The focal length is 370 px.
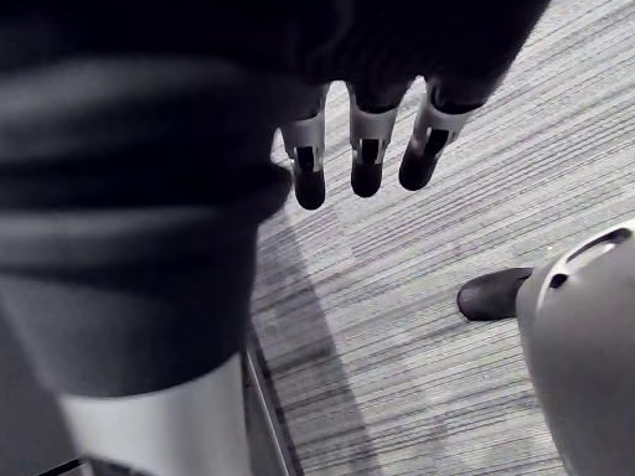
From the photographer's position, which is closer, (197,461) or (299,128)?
(197,461)

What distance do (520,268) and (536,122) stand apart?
220 mm

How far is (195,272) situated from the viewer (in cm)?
5.4

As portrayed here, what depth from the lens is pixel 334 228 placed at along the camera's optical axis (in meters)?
0.678

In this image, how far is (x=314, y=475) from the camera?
2.094ft

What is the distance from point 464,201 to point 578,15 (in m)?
0.294

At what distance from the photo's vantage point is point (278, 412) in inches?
26.92

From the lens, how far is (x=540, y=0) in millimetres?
70

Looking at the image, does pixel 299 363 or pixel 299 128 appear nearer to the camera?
pixel 299 128

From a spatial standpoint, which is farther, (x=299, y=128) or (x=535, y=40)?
(x=535, y=40)

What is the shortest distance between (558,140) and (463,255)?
21.0cm

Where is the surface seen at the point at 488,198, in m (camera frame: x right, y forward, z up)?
(0.260, 0.589, 0.059)

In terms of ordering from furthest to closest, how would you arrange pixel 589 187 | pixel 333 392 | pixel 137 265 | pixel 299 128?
pixel 333 392 > pixel 589 187 > pixel 299 128 > pixel 137 265

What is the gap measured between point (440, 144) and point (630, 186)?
54.0 centimetres

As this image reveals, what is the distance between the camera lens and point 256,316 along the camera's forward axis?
728mm

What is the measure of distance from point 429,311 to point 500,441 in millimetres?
213

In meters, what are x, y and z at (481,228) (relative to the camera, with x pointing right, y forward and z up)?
(0.252, 0.586, 0.013)

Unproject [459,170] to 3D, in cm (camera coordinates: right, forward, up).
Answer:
(22.2, 60.7, 10.5)

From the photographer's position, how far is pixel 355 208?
0.666m

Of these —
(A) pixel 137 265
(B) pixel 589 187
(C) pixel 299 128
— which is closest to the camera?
(A) pixel 137 265

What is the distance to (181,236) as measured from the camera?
5.1cm

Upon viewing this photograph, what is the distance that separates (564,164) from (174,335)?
2.110ft

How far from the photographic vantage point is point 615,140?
54.3 cm
